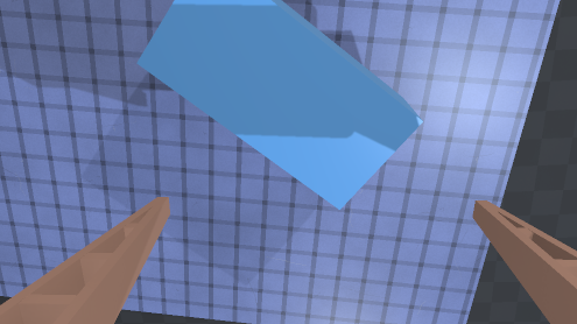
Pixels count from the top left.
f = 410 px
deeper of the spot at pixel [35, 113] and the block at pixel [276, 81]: the spot at pixel [35, 113]
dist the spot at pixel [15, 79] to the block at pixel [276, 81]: 15.3 cm
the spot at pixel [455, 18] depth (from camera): 19.2 cm
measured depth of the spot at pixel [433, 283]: 25.0 cm
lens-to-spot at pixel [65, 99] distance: 22.0 cm
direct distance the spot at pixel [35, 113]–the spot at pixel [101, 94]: 4.2 cm
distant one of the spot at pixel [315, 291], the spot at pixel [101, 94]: the spot at pixel [315, 291]
